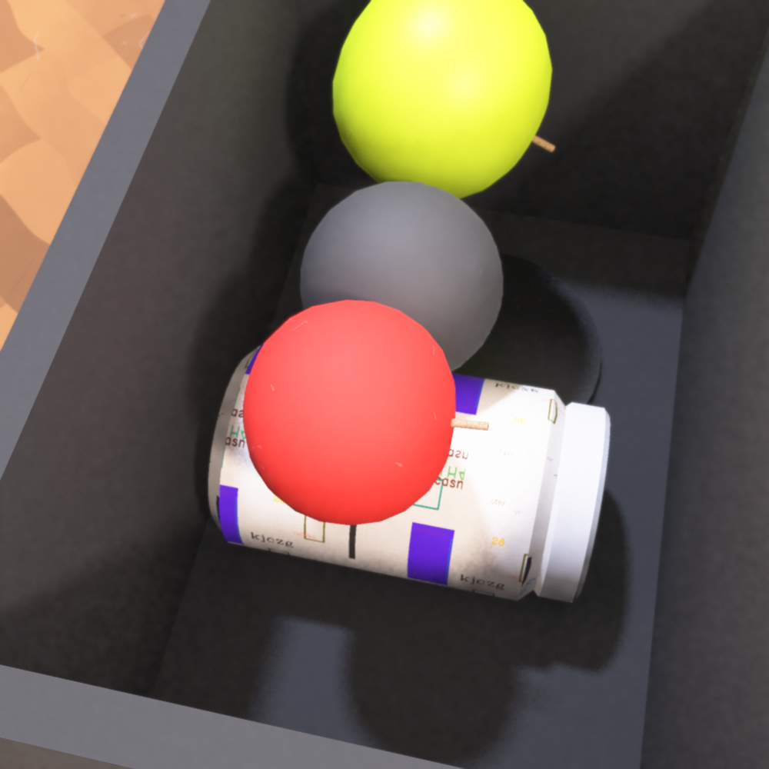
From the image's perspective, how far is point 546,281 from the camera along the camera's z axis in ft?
1.492

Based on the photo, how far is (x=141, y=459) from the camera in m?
0.321

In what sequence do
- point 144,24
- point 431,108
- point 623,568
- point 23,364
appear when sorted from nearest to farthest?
point 23,364 < point 431,108 < point 623,568 < point 144,24

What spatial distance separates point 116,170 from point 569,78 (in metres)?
0.200

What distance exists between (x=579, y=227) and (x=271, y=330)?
14.8 centimetres

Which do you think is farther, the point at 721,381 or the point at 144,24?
the point at 144,24

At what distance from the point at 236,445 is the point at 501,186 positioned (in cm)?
19.1

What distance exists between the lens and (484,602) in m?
0.388

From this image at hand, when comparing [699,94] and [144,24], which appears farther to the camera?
[144,24]

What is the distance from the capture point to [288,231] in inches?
17.84

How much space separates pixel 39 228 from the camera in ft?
1.602

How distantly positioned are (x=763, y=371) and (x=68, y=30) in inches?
16.84

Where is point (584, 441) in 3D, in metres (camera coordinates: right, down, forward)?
(0.066, 0.019, 0.341)

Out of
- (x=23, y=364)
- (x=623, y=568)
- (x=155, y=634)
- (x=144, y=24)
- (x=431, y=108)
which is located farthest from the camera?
(x=144, y=24)

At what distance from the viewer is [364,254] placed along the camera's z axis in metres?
0.313

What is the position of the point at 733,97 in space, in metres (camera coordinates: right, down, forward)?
(0.132, -0.109, 0.394)

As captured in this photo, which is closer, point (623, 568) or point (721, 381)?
point (721, 381)

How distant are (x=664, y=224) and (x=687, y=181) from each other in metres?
0.030

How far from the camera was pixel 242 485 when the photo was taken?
1.134 feet

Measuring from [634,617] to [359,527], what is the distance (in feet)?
0.377

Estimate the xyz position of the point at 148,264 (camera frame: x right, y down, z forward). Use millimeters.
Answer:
(-68, -35, 299)

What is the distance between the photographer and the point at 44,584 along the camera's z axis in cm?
26.7

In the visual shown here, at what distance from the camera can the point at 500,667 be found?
1.233 feet
